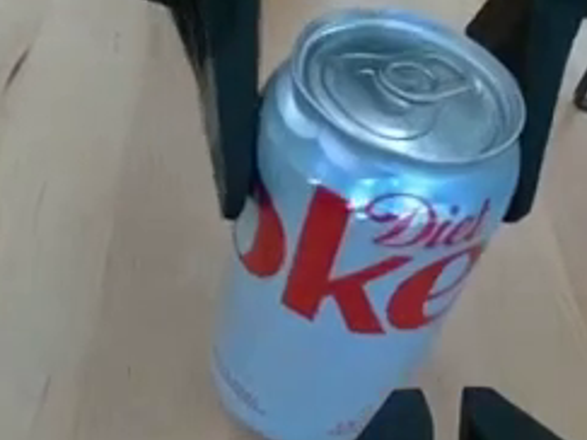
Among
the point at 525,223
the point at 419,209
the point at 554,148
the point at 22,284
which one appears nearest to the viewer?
the point at 419,209

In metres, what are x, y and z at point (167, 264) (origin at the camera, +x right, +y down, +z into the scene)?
(-0.045, 0.017, 0.291)

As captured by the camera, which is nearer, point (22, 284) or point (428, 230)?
point (428, 230)

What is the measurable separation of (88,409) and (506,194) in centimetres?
14.5

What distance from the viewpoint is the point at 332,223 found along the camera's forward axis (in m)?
0.166

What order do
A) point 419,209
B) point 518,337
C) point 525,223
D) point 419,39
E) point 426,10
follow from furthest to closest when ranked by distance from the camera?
point 426,10 → point 525,223 → point 518,337 → point 419,39 → point 419,209

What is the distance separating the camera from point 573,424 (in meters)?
0.270

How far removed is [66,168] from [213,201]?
5.8 centimetres

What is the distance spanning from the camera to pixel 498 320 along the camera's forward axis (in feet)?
0.988

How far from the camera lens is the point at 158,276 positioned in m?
0.286

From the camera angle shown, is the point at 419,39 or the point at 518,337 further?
the point at 518,337

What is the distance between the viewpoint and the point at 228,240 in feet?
1.005

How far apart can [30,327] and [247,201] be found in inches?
4.40

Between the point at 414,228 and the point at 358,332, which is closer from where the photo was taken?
the point at 414,228

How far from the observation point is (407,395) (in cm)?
10.0

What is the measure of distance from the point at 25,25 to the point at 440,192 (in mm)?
281

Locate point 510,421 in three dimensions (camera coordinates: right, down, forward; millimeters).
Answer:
(26, 24, 90)

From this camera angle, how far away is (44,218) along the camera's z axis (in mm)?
296

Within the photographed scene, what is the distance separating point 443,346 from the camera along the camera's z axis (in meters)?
0.287

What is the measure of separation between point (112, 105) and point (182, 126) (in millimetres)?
31

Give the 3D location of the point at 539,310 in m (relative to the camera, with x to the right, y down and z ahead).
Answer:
(0.100, 0.037, 0.309)

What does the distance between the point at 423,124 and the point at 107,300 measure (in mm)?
149

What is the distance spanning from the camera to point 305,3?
1.476 ft
